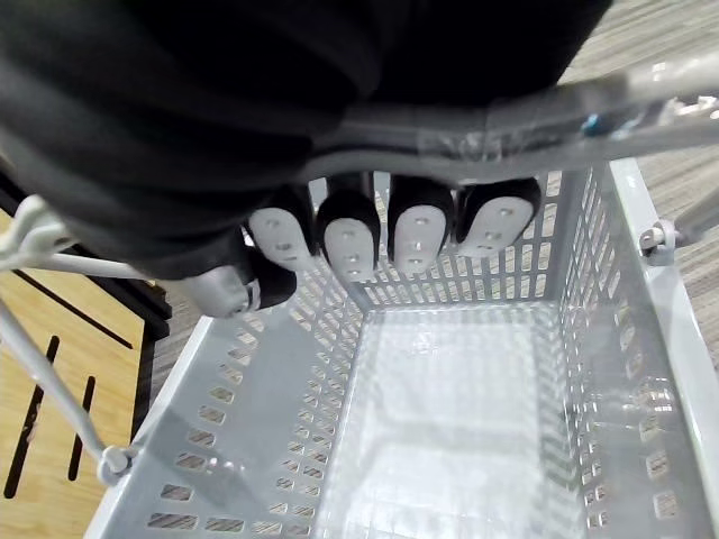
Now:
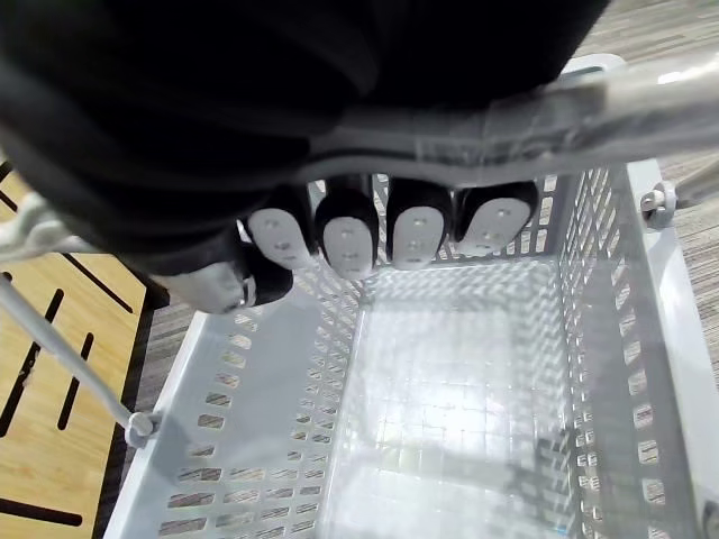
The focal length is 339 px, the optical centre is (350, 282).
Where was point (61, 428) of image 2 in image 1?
[71, 479]
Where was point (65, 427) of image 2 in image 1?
[76, 477]
